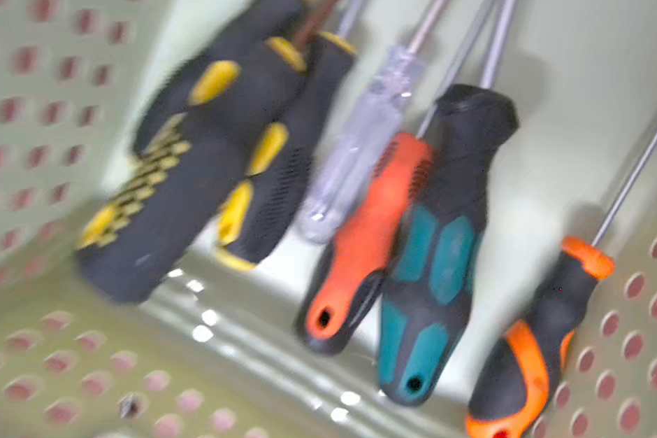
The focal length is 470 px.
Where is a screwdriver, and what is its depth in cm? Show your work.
Pixel: (427, 290)
Endpoints: (443, 95), (516, 114)
Apparent span = √((516 - 443)² + (114 - 95)²) = 75 px
Physical span ≈ 2.6 cm
Distance = focal length · physical span / apparent span = 470 · 2.6 / 75 = 16.3 cm
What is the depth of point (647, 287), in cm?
14.9
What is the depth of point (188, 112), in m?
0.156
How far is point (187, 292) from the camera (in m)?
0.197
